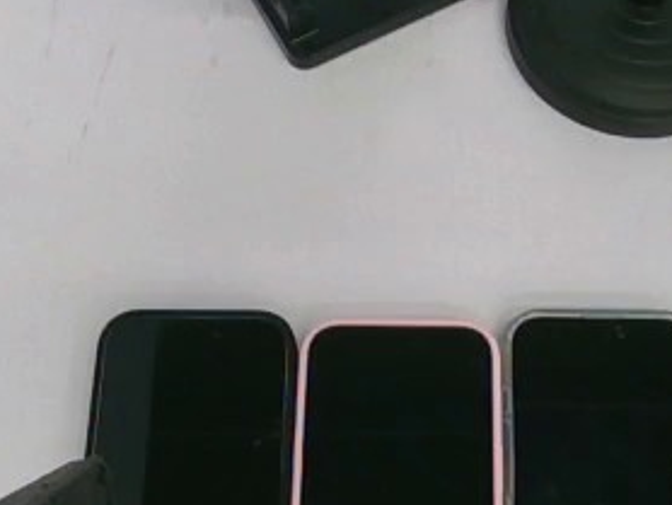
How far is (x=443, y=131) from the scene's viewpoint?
40.7 cm

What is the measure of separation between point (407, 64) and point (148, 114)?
4.45 inches

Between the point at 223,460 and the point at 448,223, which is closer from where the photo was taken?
the point at 223,460

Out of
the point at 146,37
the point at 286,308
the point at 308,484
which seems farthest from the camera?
the point at 146,37

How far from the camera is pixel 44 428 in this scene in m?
0.364

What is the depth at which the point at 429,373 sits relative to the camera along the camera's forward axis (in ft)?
1.156

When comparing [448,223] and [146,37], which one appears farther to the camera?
[146,37]

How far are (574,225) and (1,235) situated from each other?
9.21 inches

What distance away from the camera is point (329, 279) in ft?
1.253

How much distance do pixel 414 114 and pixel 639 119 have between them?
0.093 m

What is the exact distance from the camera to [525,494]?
332 millimetres

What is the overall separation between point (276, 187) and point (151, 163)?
2.14 inches

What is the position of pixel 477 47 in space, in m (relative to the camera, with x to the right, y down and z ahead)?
(0.062, -0.089, 0.424)

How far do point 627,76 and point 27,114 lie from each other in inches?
10.00

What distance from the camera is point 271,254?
388mm

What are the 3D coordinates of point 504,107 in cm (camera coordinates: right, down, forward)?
(7.2, -6.1, 41.0)

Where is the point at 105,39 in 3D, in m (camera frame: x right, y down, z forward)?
(-0.101, -0.092, 0.439)

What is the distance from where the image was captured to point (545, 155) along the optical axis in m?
0.399

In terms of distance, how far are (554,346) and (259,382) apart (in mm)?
112

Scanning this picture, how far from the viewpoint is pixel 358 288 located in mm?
379

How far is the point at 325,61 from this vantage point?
1.396ft

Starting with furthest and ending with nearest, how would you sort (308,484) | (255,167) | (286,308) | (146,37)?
(146,37) > (255,167) > (286,308) > (308,484)
